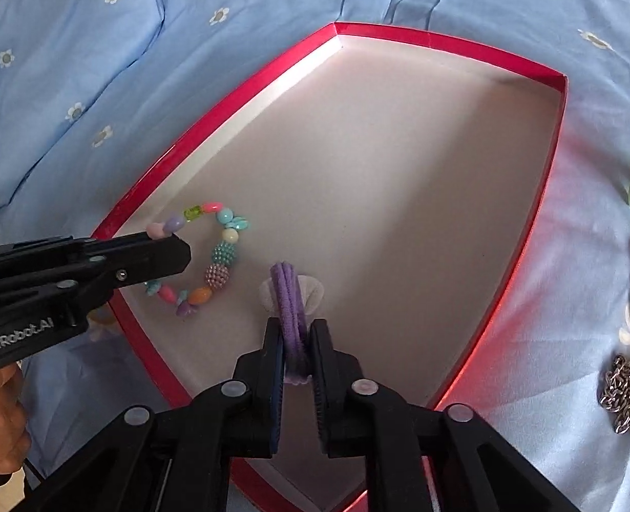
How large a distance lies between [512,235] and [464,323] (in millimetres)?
51

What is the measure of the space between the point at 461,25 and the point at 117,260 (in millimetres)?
343

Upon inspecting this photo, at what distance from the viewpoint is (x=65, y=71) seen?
1.390 ft

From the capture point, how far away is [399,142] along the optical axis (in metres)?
0.18

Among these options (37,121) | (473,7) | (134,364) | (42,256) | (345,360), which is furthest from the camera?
(37,121)

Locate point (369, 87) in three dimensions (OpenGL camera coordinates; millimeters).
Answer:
(43, 128, -213)

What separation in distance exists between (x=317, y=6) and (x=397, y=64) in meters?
0.25

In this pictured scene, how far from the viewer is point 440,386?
0.10 meters

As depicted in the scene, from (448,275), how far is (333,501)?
0.350 feet

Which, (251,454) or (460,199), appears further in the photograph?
(460,199)

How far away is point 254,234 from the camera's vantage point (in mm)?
173

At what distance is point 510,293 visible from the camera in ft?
0.39

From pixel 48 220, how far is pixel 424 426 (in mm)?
450

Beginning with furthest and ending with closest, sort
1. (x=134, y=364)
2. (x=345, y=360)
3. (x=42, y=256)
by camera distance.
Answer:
(x=134, y=364), (x=42, y=256), (x=345, y=360)

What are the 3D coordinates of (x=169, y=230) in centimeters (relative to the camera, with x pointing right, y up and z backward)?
(-8.1, 1.4, -16.3)

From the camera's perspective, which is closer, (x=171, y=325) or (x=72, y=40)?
(x=171, y=325)

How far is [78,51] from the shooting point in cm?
43.2

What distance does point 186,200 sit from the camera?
203 millimetres

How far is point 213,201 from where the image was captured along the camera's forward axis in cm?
19.4

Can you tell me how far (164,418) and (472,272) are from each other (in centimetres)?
12.9

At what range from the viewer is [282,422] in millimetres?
119

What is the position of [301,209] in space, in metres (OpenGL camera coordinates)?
(-0.007, 0.026, -0.173)

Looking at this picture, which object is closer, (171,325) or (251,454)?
(251,454)
